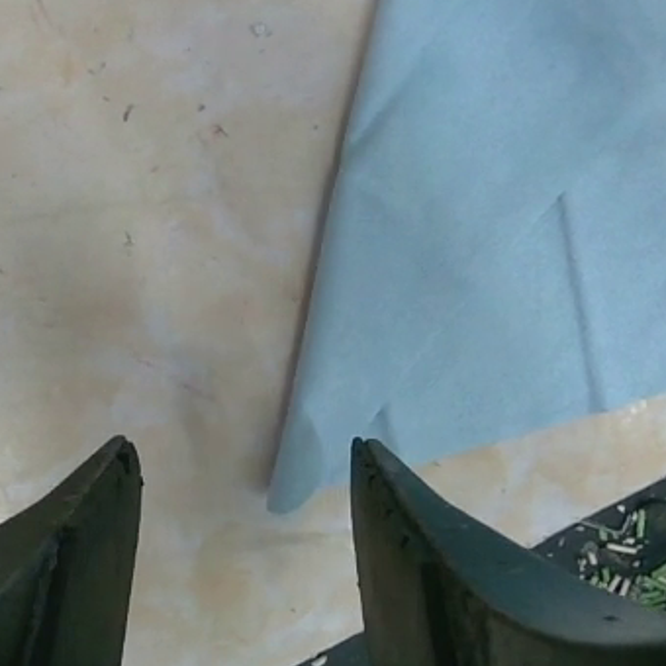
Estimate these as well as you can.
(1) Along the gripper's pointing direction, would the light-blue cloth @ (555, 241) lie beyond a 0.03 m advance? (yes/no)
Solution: yes
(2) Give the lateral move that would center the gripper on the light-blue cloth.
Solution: The side-to-side move that centers the gripper on the light-blue cloth is 0.068 m right.
